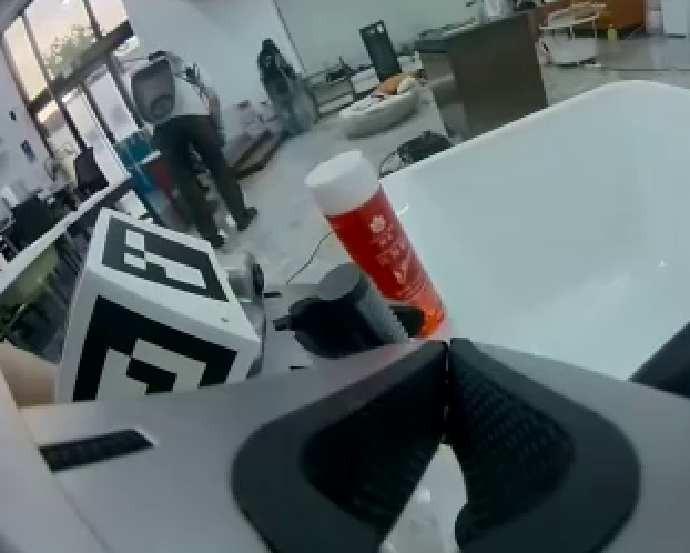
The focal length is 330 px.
how much farther the surface at x=420, y=21 is than the surface at x=486, y=74 = 3.04 meters
measured distance the surface at x=420, y=21 to the surface at x=200, y=3 = 3.64 meters
camera-to-surface at x=200, y=3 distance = 4.31 meters
